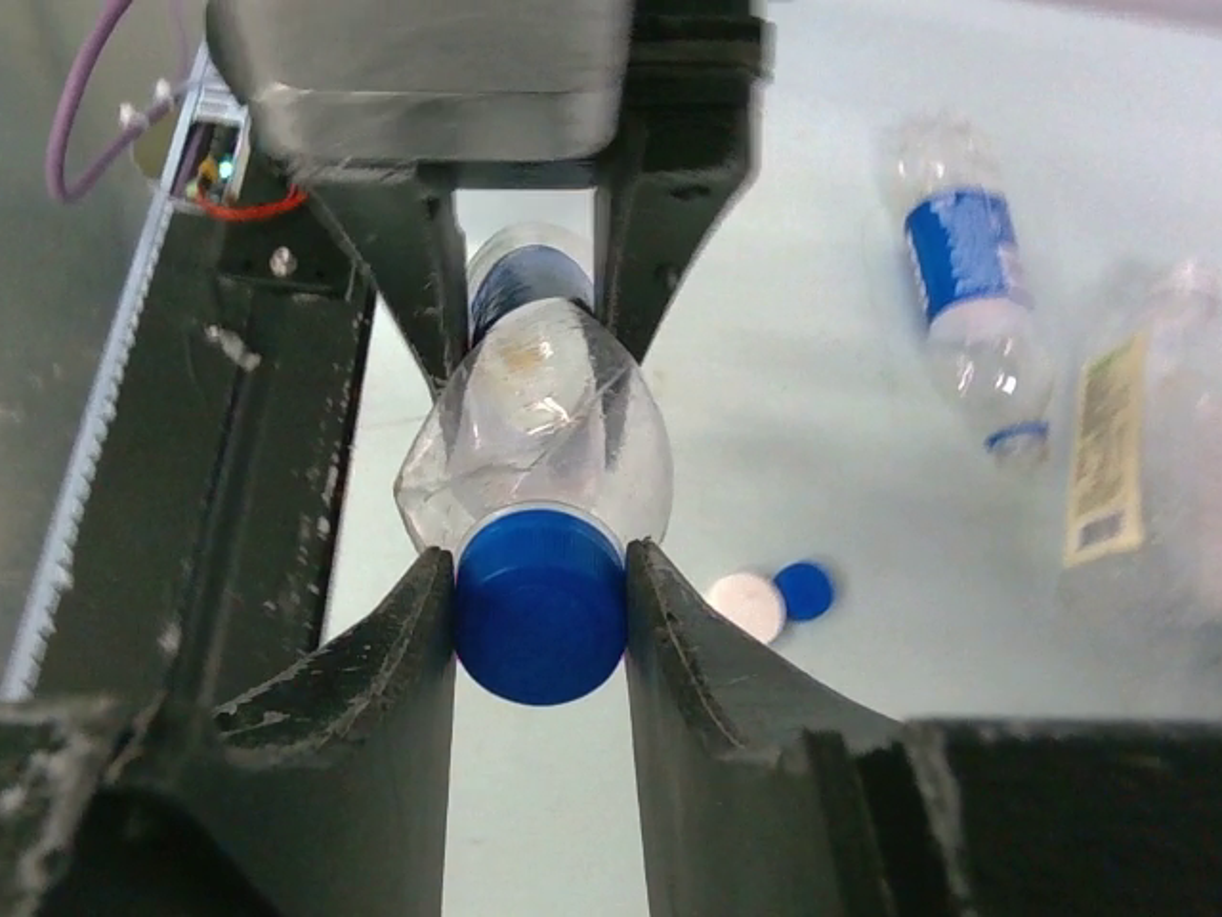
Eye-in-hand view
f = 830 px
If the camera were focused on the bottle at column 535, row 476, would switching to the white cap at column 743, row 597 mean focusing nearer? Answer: no
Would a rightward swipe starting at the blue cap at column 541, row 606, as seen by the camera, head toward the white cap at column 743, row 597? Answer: yes
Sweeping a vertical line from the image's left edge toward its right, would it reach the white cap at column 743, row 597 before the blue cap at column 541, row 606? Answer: no
